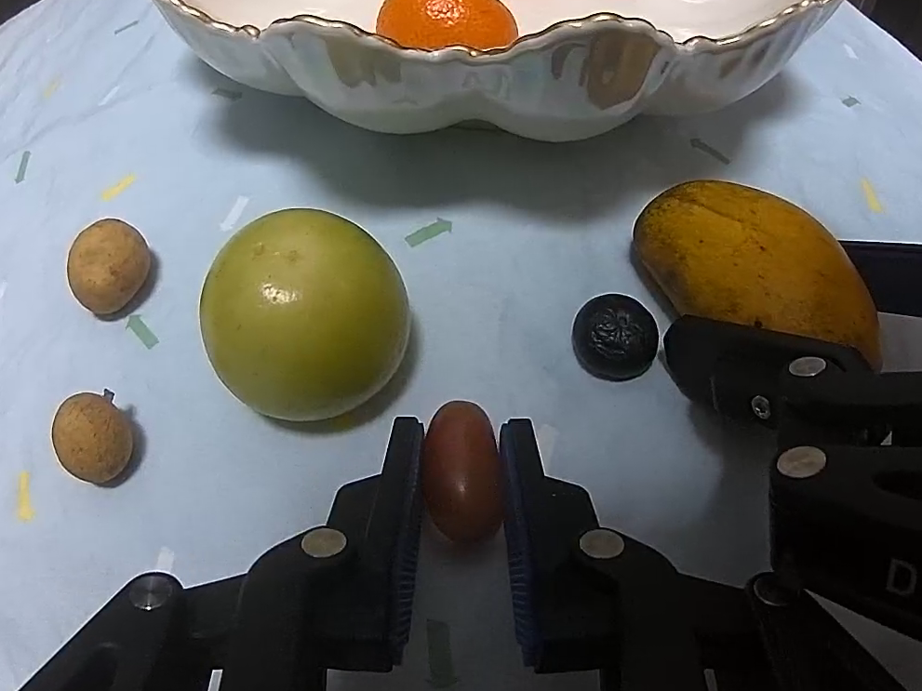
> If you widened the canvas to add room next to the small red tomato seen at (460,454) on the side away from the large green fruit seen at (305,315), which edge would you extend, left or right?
right
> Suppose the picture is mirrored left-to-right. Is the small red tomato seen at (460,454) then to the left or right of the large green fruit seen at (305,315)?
left
